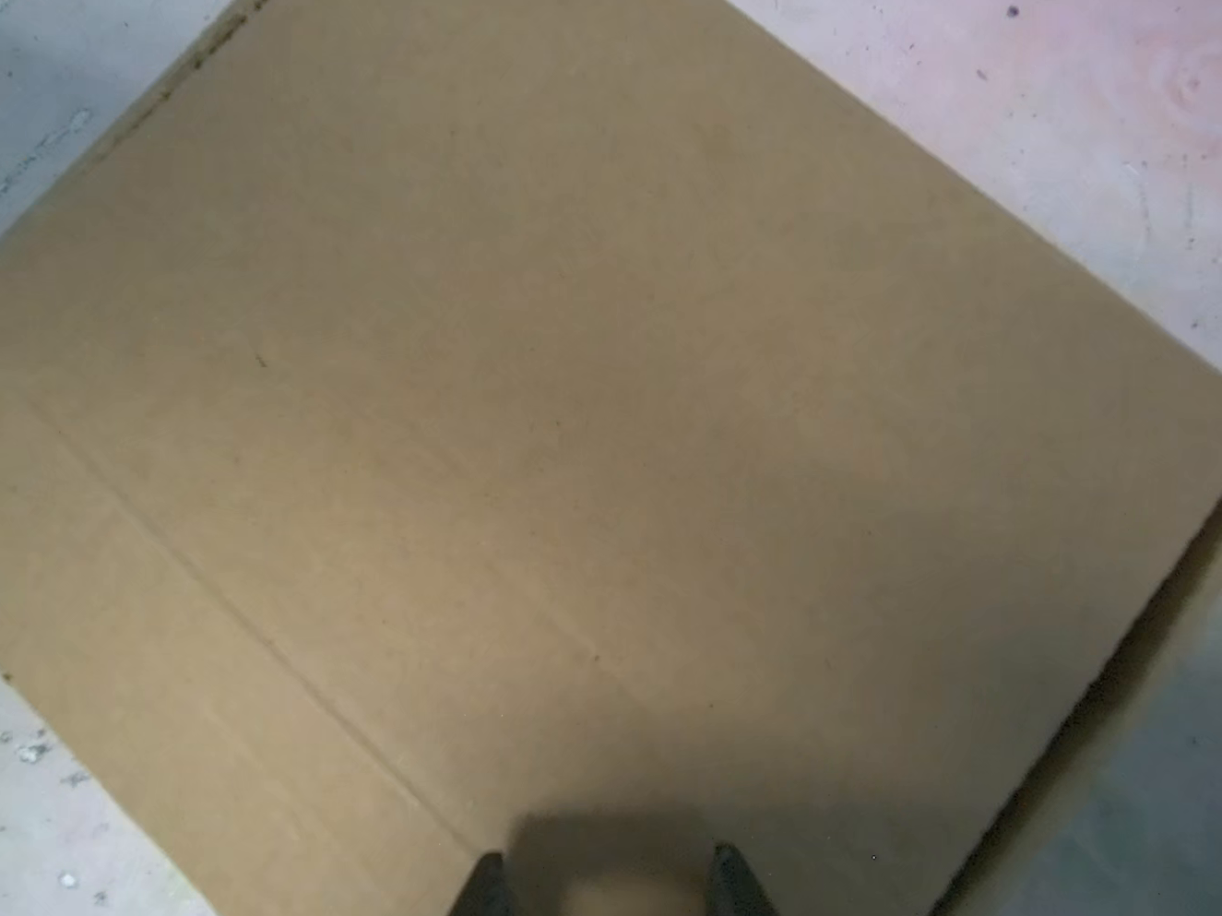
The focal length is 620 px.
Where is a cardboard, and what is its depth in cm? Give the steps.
Position in the image: (516, 456)
Endpoints: (69, 176), (1009, 879)
Apparent size = √((1009 - 69)² + (879 - 176)²) = 1174 px
Actual size ≈ 20.3 cm
Depth = focal length × actual size / apparent size = 620 × 20.3 / 1174 = 10.7 cm
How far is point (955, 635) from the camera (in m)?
0.103
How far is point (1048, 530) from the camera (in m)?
0.105
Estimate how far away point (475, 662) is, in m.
0.104
